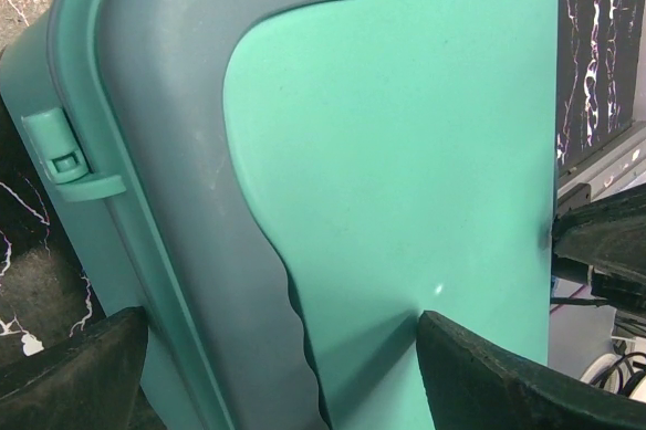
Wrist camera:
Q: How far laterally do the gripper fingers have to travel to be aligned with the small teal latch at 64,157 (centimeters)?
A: 4.5 centimeters to the left
